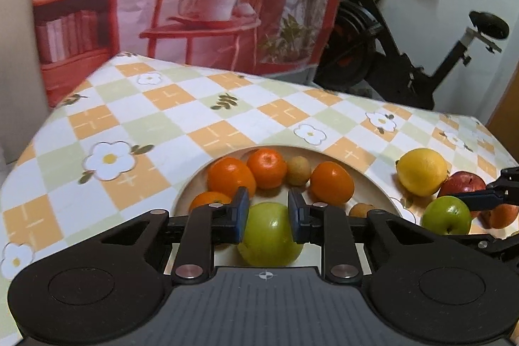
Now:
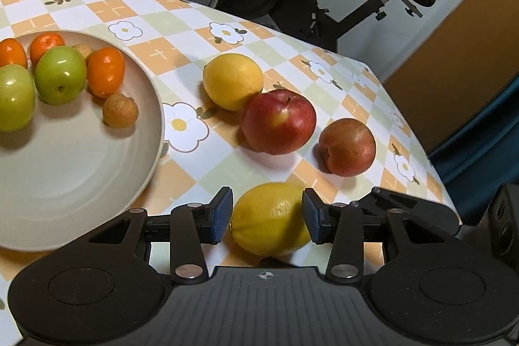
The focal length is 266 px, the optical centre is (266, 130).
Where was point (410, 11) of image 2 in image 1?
[490, 48]
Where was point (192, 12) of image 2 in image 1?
[347, 105]
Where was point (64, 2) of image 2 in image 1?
[230, 105]
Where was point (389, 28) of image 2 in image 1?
[474, 70]
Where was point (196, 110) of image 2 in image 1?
[400, 201]
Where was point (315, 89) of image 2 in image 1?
[459, 159]
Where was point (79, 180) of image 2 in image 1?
hidden
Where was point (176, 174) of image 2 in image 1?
hidden
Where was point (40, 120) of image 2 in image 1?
hidden
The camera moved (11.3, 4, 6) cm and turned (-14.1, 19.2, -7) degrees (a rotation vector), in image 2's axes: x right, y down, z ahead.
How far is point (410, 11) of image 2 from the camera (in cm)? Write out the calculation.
Same point in image 1: (490, 48)
Lens distortion: too large to triangulate
Depth by eye ≈ 95.4 cm
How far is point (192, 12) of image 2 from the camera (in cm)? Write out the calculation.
Same point in image 1: (347, 105)
Lens distortion: too large to triangulate
Depth by eye ≈ 36.5 cm
